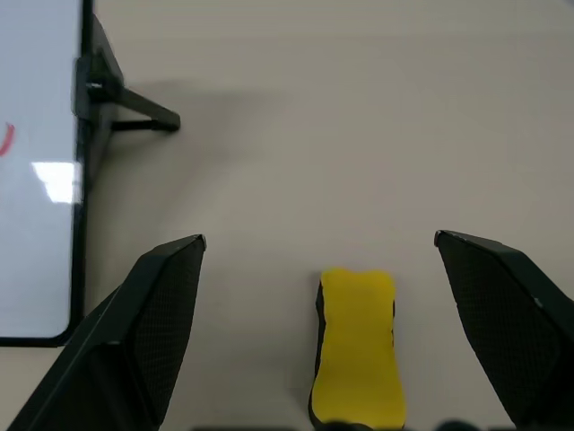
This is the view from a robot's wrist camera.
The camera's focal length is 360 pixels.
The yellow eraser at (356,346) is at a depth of 15.6 cm.
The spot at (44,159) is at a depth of 16.0 cm.
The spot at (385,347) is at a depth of 15.5 cm.
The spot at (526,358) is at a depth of 6.7 cm.
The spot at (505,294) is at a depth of 7.2 cm.
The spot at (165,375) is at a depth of 7.2 cm.
